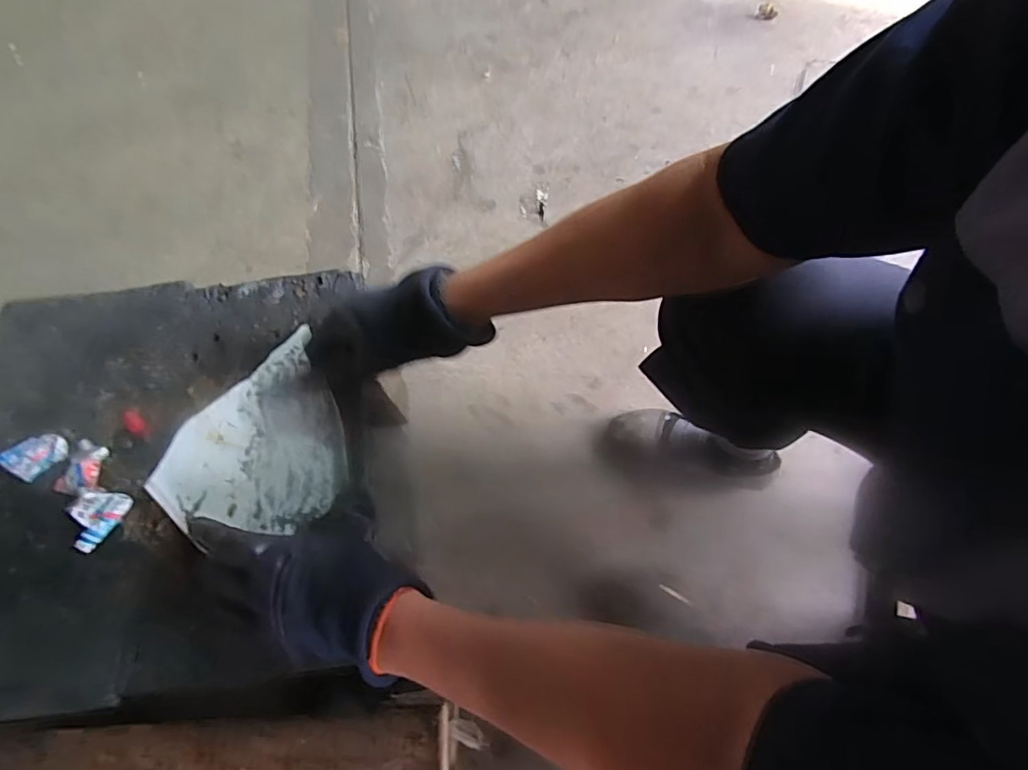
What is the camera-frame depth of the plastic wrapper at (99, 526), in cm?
40.3
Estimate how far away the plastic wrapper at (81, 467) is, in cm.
42.0
